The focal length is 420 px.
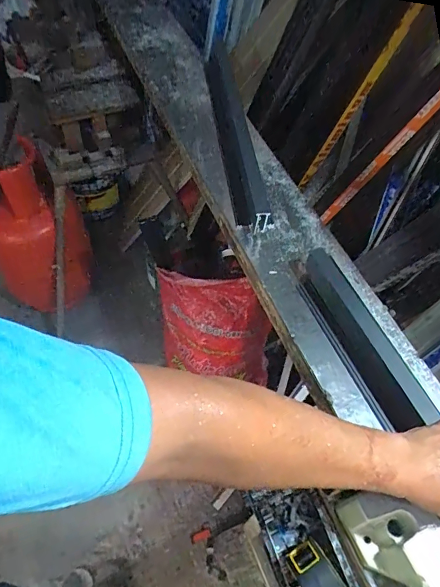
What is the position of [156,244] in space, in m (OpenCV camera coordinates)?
(-0.211, -0.163, 1.400)

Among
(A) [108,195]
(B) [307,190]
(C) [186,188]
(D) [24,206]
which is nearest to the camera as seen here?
(B) [307,190]

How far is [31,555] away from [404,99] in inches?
56.31

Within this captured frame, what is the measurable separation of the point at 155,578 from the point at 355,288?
1.011 m

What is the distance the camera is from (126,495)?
1.226m

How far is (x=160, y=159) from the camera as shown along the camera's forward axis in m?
1.286

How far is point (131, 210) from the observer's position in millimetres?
1529

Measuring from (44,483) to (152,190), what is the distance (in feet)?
4.289

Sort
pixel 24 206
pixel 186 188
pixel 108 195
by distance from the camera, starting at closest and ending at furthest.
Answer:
pixel 24 206 → pixel 186 188 → pixel 108 195

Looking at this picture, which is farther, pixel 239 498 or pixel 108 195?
pixel 108 195

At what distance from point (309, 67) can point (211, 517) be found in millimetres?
1157

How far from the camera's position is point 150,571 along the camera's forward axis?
114.5 cm

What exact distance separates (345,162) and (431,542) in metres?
0.685

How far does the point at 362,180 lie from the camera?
76.3cm

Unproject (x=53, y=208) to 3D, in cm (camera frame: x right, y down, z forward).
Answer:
(-44.3, -22.6, 112.4)

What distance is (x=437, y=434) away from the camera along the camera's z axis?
16.17 inches

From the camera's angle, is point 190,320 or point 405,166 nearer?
point 405,166

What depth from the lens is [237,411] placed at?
0.278 meters

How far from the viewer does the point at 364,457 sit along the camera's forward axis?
350 mm

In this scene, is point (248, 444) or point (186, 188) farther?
point (186, 188)

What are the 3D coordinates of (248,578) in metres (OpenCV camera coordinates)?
(0.077, 0.767, 1.137)

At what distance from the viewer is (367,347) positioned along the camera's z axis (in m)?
0.561

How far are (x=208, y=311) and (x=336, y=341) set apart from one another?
37.4 cm
